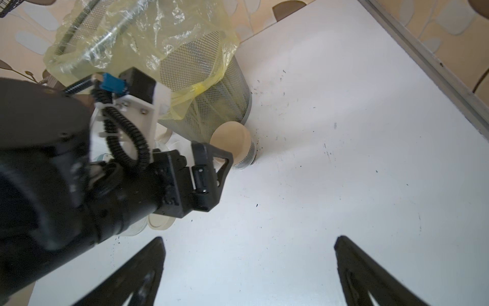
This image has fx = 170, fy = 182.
In which direction and by how much should the end effector translate sideways to align with the beige lid at pixel (x=235, y=135) (inches)? Digits only. Positive means right.
-1.1
What's the approach distance from the fingertips to the beige lid at pixel (x=235, y=135) (inches)? Digits only.
9.8
